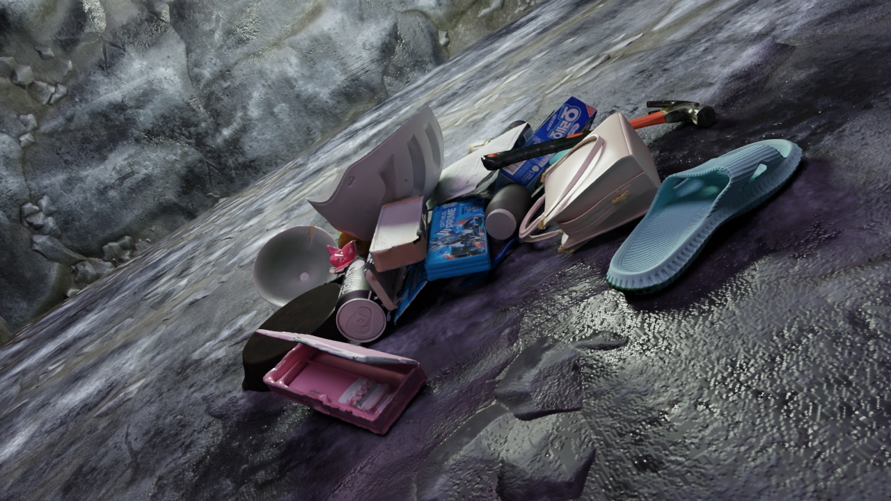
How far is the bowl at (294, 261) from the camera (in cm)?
123.2
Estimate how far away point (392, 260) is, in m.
0.902
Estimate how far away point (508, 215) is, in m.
0.921
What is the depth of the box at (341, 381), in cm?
77.7
